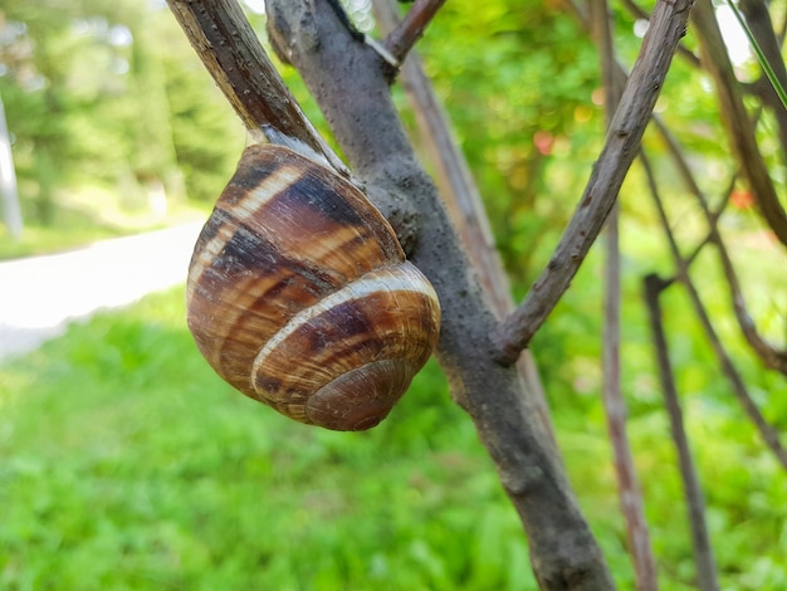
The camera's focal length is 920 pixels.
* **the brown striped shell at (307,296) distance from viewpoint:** 0.119 metres
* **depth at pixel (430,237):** 0.132 metres
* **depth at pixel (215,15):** 0.108 metres
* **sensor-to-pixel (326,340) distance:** 0.120 metres
